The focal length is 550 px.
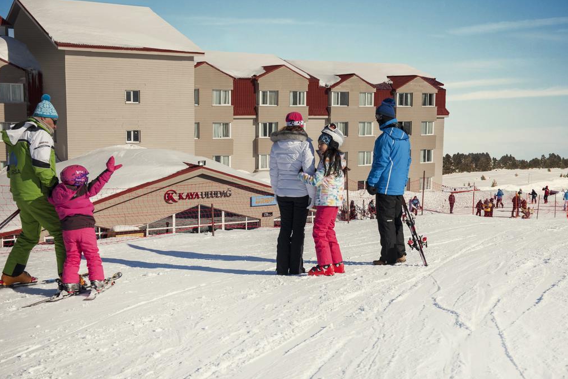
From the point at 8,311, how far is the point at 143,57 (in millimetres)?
27282

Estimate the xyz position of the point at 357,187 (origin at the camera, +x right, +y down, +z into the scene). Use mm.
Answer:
(5194, -159, 38979)

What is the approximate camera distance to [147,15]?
35388 mm

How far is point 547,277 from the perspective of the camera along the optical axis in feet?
20.0

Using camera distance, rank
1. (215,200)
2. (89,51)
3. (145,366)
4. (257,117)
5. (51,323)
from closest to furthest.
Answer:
(145,366)
(51,323)
(215,200)
(89,51)
(257,117)

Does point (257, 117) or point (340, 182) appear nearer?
point (340, 182)

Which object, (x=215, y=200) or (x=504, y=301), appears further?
(x=215, y=200)

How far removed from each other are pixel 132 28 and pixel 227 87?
7.15m

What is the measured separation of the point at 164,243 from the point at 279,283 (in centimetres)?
428

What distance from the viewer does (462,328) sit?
14.6ft

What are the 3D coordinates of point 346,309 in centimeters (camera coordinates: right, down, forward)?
(58, 112, 511)

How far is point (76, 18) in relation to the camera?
31.7 meters

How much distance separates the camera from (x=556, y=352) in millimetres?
3914

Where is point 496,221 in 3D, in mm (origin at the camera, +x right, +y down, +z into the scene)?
(5128, 772, 13276)

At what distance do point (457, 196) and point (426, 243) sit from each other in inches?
1321

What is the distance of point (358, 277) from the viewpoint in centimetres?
640

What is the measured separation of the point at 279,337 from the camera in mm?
4437

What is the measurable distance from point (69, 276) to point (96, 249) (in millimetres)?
387

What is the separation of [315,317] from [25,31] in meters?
33.7

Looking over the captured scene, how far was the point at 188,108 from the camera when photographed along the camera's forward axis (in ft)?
107

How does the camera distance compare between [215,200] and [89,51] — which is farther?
[89,51]

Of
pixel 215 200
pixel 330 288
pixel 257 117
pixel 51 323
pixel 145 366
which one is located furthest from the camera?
pixel 257 117

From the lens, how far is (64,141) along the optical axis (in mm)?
29538
